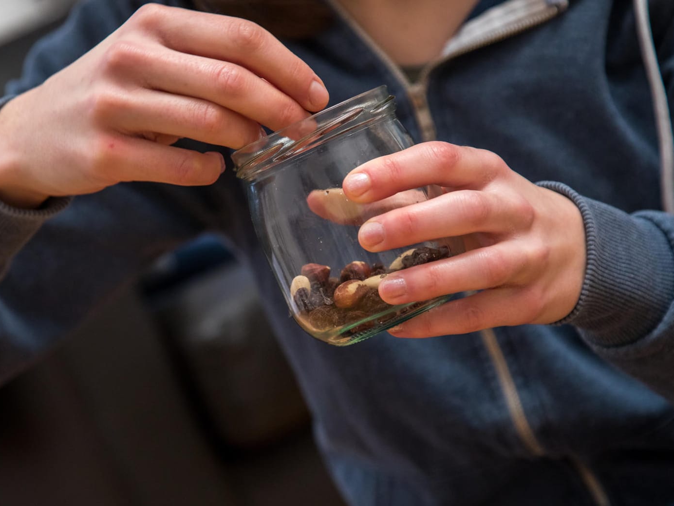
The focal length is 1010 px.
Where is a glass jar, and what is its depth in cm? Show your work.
Position in the image: (330, 218)
Opposite edges: (316, 114), (354, 341)
Span in the image = √((354 − 316)² + (341 − 114)²) = 230 px
Physical span ≈ 9.8 cm
Distance = focal length × physical span ÷ span in the image = 1010 × 9.8 ÷ 230 = 43.0 cm
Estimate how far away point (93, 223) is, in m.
0.619
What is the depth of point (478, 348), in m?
0.586
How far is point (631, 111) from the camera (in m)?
0.577
